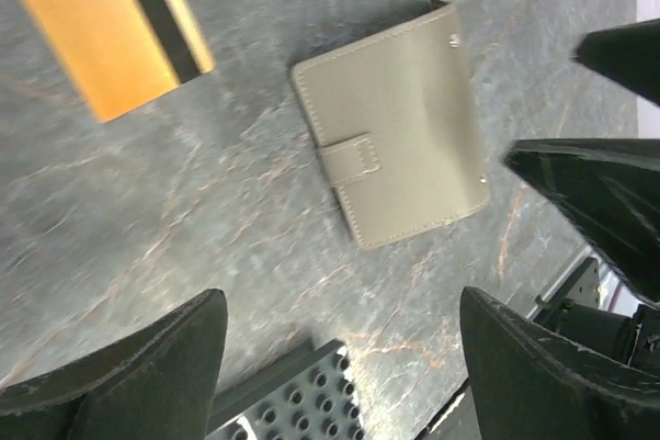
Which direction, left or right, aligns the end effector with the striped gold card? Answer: Left, as far as I can tell.
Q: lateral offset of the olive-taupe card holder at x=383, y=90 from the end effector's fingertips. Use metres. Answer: About 0.020 metres to the right.
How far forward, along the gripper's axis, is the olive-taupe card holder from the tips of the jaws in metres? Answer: 0.120 metres or so.
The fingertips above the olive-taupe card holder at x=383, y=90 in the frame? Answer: No.
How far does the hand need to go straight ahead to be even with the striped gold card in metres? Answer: 0.092 metres more.
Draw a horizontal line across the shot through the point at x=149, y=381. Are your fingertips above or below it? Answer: In the shot, the fingertips are above the point at x=149, y=381.
